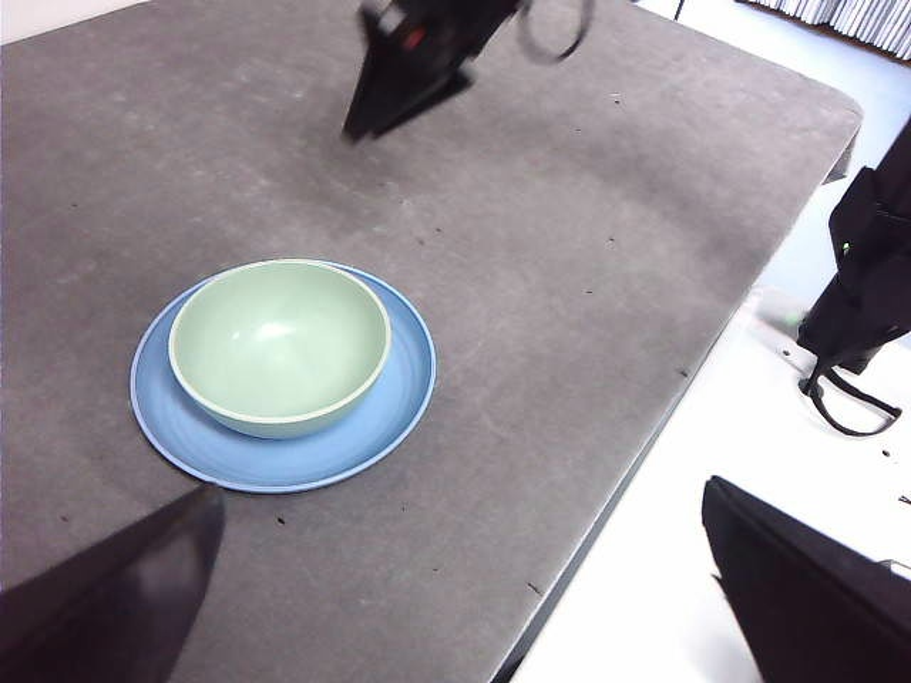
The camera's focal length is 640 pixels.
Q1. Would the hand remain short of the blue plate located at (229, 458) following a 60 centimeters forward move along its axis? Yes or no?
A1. No.

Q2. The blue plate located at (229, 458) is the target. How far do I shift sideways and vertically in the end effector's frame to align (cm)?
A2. Left 15.3 centimeters, down 14.5 centimeters.

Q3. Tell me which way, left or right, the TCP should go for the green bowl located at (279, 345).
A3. Left.

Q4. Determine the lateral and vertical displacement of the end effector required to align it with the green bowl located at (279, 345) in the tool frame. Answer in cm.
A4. Left 14.1 centimeters, down 10.0 centimeters.

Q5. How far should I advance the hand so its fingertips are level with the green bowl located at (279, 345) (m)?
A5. ~0.347 meters.

